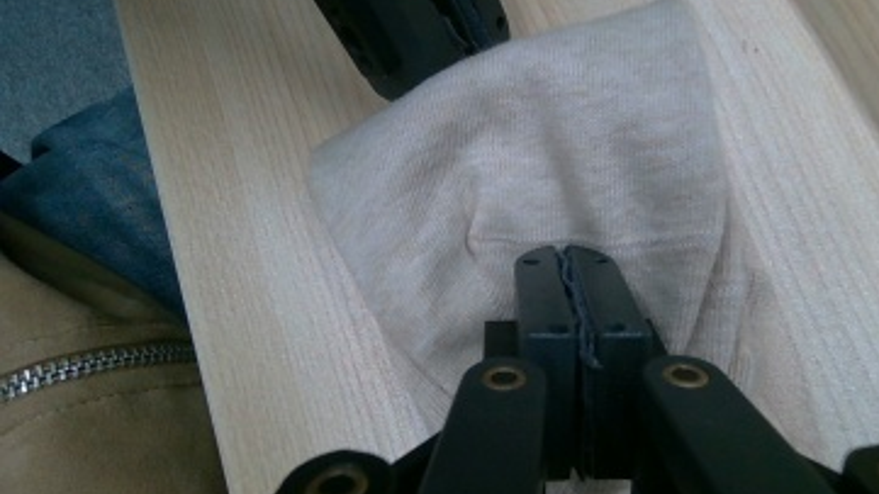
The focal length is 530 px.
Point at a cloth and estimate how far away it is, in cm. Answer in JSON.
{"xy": [549, 147], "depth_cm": 10.5}
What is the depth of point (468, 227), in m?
0.11
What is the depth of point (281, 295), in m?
0.13
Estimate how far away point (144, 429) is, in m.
0.16
